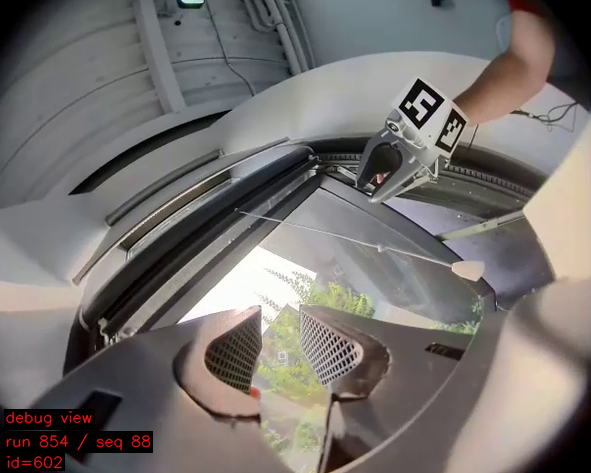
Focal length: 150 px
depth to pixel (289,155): 39.8 centimeters
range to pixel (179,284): 20.6 centimeters
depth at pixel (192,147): 65.3 centimeters
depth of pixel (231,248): 27.6 centimeters
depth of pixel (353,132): 37.5 centimeters
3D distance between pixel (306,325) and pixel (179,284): 23.0 centimeters
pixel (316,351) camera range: 9.5 centimeters
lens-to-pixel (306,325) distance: 10.2 centimeters
